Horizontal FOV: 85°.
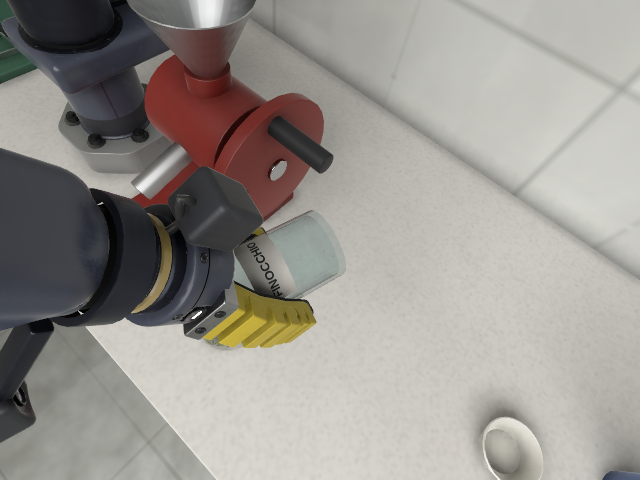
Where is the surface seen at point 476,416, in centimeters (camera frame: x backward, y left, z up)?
(-43.6, -19.7, -22.2)

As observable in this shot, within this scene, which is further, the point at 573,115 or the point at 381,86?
the point at 381,86

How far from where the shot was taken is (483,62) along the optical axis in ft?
1.689

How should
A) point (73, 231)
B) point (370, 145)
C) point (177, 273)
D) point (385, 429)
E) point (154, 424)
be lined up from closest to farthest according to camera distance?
point (73, 231) < point (177, 273) < point (385, 429) < point (370, 145) < point (154, 424)

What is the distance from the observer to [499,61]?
50.0 cm

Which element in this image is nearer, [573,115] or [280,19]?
[573,115]

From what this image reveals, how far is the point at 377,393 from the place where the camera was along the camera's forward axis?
0.436 m

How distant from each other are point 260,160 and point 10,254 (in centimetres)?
30.0

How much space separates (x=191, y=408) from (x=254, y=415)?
2.89 inches

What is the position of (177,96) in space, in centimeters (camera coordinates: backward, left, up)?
(-37.9, 15.5, 15.7)

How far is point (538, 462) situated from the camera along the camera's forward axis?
0.397m

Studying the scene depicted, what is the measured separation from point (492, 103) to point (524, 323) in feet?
1.110

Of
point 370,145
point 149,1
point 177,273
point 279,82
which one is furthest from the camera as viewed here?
point 279,82

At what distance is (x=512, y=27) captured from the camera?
46.3 cm

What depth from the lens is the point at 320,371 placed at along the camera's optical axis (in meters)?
0.440

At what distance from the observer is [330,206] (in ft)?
1.850

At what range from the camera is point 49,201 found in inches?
3.54

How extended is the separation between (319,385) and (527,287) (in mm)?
352

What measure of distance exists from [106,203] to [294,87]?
0.650 metres

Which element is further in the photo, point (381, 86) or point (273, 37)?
point (273, 37)

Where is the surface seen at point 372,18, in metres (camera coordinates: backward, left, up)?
(-0.588, -0.089, 0.375)

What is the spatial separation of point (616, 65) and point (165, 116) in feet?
1.758

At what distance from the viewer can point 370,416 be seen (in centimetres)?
42.2
